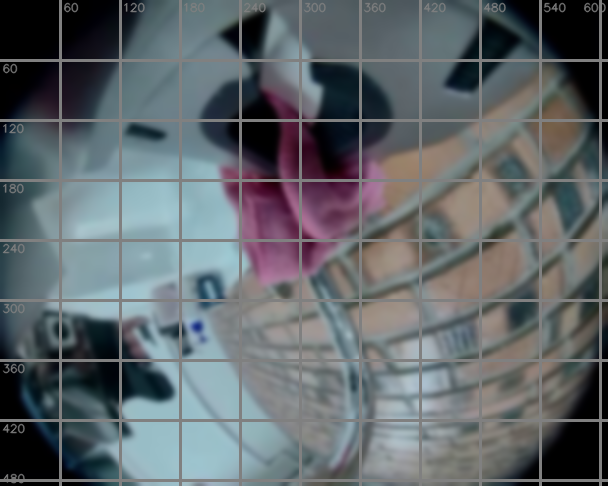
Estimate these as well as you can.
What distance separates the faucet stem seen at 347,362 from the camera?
Seen from the camera, the faucet stem seen at 347,362 lies at a depth of 8.8 cm.

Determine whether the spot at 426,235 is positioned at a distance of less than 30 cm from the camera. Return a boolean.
true

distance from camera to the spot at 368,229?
Looking through the camera, the spot at 368,229 is about 14.7 cm away.

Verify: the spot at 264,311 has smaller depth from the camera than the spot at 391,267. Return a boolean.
false

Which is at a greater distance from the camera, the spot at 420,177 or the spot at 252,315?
In terms of distance to the camera, between the spot at 420,177 and the spot at 252,315 the larger belongs to the spot at 252,315.

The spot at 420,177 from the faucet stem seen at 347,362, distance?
The spot at 420,177 and the faucet stem seen at 347,362 are 17.1 cm apart.

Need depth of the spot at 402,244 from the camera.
The distance between the lens and the spot at 402,244 is 12.5 cm.

